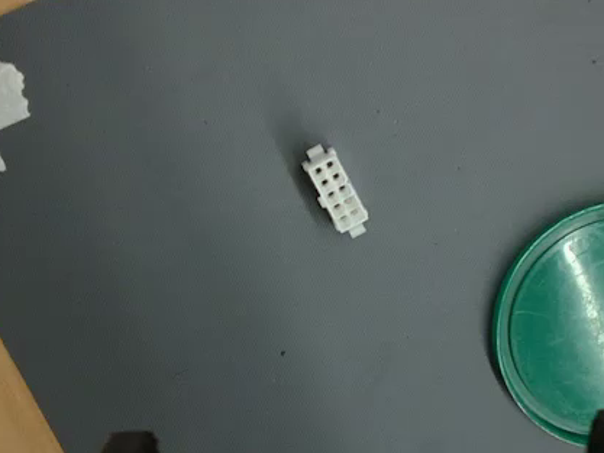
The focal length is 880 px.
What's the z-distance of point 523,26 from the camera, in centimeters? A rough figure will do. Roughly 29 cm.
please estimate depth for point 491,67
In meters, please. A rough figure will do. It's about 0.29 m away.
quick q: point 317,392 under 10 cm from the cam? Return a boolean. False
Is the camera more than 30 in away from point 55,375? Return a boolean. False
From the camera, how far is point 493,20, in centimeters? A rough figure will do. It's roughly 29 cm from the lens.
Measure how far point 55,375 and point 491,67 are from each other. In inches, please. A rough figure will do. 7 in or so.
